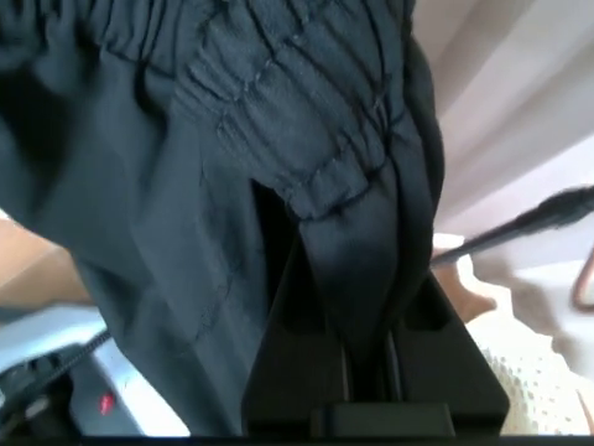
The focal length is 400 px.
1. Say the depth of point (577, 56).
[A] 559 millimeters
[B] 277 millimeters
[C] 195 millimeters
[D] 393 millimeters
[A]
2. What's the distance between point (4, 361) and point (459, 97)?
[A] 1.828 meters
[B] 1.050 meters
[B]
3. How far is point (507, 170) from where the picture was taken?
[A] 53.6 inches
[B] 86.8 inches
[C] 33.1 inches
[C]
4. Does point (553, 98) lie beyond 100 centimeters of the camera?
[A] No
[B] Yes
[A]
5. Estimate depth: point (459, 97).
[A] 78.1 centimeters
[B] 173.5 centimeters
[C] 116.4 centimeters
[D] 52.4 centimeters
[A]
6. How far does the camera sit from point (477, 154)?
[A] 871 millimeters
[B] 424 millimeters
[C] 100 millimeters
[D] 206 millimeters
[A]
